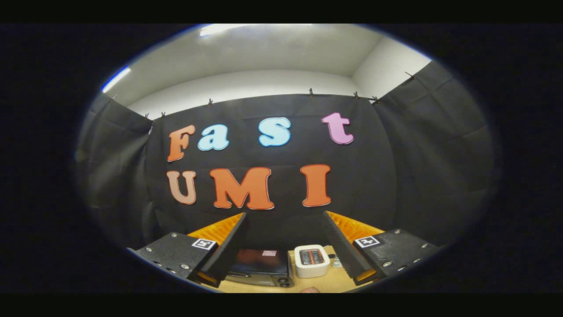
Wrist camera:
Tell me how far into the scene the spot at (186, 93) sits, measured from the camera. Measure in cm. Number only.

138.9

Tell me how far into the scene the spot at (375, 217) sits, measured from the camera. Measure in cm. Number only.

73.6

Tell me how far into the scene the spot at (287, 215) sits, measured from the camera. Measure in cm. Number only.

71.1

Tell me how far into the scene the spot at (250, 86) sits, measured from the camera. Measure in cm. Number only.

150.4

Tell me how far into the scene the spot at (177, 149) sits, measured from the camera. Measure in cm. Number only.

76.9

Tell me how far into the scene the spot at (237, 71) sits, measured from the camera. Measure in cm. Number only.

155.6

